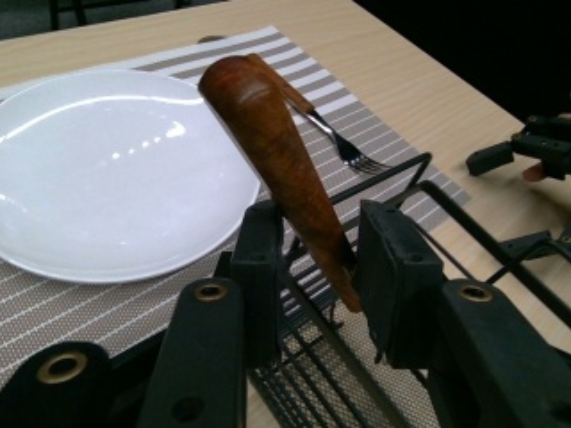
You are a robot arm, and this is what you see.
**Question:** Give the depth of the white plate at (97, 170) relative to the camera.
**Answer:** 11.2 in

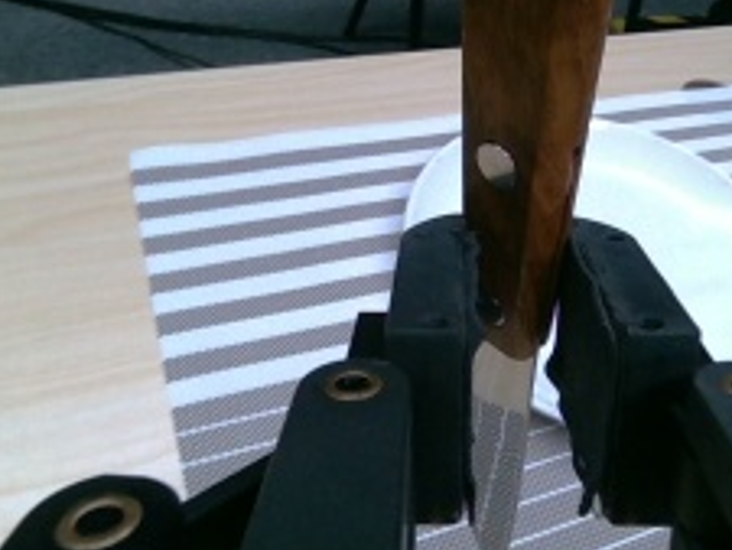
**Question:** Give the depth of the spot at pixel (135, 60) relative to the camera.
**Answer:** 57.8 in

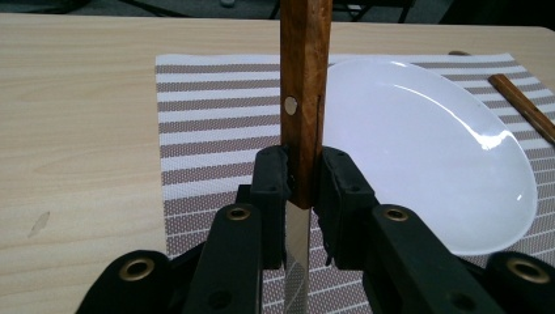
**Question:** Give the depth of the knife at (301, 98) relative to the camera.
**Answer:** 3.4 in

